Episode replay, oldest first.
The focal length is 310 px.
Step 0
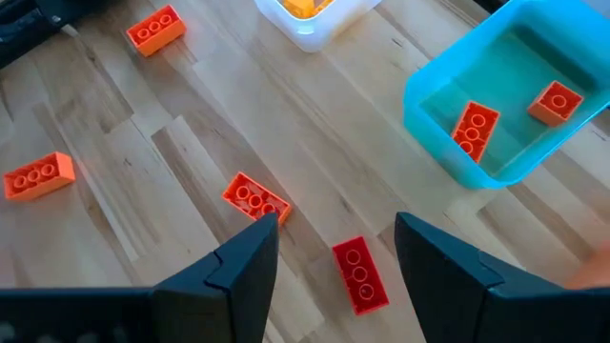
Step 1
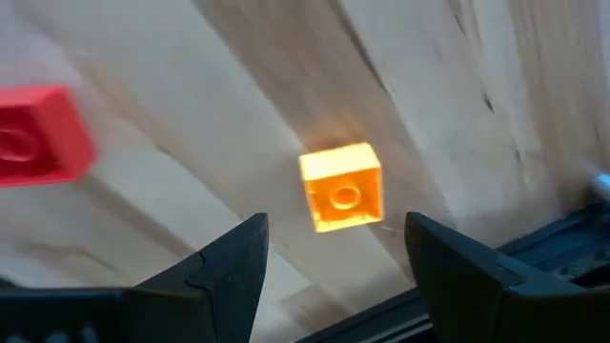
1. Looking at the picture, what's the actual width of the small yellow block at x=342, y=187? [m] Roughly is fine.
approx. 0.03 m
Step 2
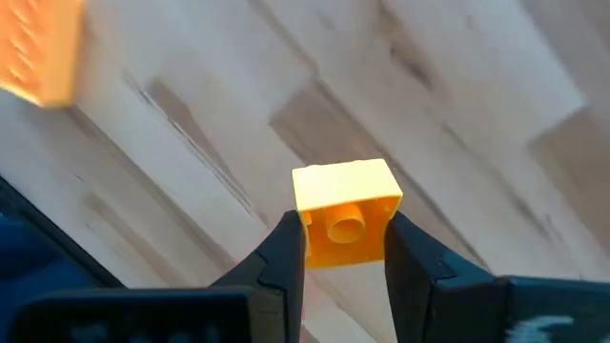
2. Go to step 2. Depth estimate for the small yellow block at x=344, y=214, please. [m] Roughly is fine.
approx. 0.09 m
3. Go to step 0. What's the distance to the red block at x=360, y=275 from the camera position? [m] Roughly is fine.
approx. 0.28 m
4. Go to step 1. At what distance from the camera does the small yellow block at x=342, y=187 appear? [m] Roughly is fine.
approx. 0.13 m
